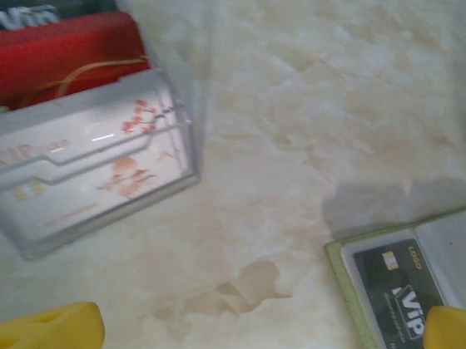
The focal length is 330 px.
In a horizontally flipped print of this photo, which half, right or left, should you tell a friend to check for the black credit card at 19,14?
Right
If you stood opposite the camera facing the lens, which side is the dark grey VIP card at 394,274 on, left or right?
Left
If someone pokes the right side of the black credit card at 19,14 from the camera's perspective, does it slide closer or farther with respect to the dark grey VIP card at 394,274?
Farther
